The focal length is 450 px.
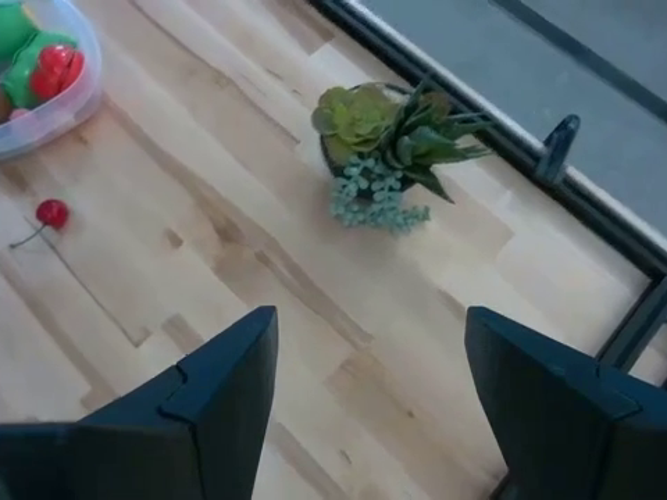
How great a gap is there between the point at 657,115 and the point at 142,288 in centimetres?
181.6

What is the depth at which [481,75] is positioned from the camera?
159.0 centimetres

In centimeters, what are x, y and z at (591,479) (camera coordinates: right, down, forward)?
(3.7, 3.3, 6.4)

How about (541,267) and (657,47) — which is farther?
(657,47)

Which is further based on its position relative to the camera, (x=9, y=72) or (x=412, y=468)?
(x=9, y=72)

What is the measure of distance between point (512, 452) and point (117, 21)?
0.554m

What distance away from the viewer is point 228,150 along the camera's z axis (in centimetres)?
43.5

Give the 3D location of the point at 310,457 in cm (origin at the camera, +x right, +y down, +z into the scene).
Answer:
(-1.8, 16.1, 35.1)

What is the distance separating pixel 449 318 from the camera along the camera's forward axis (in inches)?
15.28

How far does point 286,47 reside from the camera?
47.7cm

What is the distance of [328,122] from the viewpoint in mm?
362

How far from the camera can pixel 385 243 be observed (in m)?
0.409

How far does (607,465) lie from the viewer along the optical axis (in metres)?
0.060

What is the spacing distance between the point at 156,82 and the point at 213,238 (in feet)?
0.598

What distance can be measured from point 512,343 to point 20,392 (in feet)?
1.334

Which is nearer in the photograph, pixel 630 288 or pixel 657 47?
pixel 630 288

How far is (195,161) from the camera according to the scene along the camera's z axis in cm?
43.1

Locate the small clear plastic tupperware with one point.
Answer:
(3, 132)
